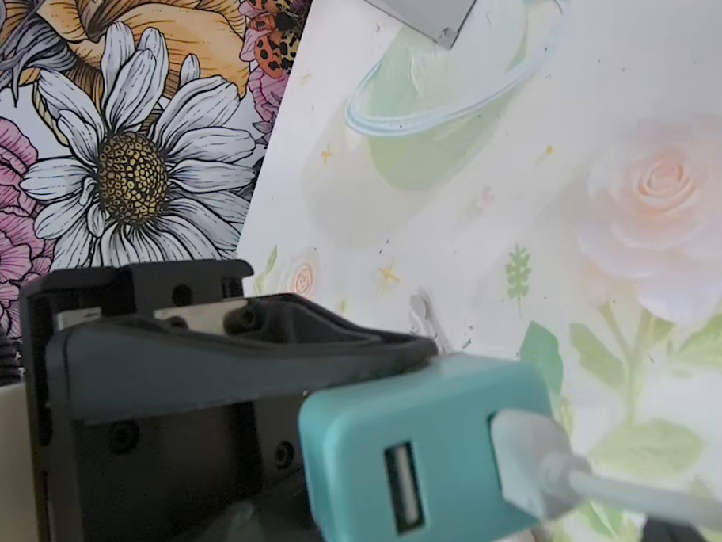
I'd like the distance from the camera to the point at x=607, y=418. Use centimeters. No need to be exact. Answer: 29cm
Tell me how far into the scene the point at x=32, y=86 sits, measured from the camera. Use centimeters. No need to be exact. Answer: 63cm
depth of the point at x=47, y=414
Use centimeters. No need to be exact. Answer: 15cm
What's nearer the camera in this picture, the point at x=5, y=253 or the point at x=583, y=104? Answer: the point at x=583, y=104
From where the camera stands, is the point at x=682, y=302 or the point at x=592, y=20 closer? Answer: the point at x=682, y=302
